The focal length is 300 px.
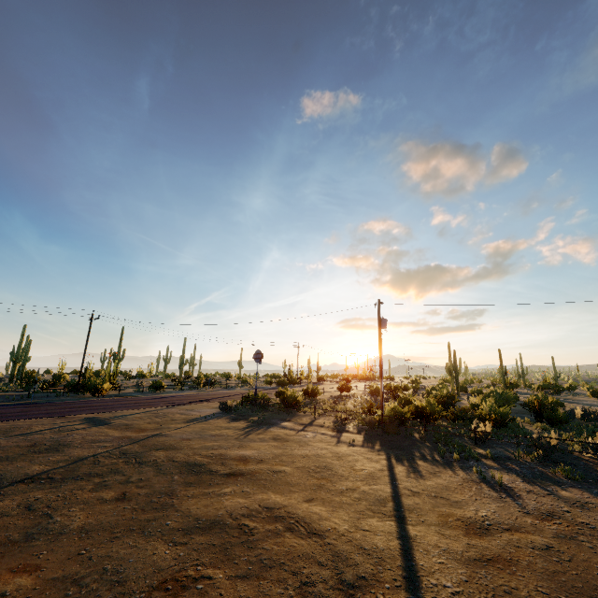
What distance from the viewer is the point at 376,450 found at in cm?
1340

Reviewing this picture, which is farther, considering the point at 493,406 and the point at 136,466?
the point at 493,406

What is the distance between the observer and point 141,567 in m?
5.24

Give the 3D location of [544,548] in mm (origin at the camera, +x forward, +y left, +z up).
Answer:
(6355, -5213, -5293)

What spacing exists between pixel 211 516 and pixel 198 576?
2.00m

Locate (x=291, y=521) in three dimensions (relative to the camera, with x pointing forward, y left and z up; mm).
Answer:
(6969, 185, -5194)

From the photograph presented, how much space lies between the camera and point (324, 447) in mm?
13664

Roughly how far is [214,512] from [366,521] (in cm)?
366

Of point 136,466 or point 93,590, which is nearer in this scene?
point 93,590

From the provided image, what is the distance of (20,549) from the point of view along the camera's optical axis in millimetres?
5727

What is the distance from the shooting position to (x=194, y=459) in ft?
35.9

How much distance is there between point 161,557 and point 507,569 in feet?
21.2

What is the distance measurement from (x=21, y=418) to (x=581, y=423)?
38141mm

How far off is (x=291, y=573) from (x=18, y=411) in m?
22.2

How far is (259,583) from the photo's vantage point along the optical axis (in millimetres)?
4980

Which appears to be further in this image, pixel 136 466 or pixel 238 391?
pixel 238 391

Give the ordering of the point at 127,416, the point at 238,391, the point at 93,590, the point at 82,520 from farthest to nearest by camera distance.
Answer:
the point at 238,391
the point at 127,416
the point at 82,520
the point at 93,590

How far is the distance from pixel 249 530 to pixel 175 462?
205 inches

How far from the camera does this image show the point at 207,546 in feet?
19.5

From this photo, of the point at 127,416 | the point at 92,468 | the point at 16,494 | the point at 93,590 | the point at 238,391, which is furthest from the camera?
the point at 238,391

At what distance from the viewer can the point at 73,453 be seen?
1125cm

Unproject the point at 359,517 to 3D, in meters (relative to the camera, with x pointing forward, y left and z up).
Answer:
(7.34, -1.48, -5.36)

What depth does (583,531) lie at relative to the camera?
7090mm
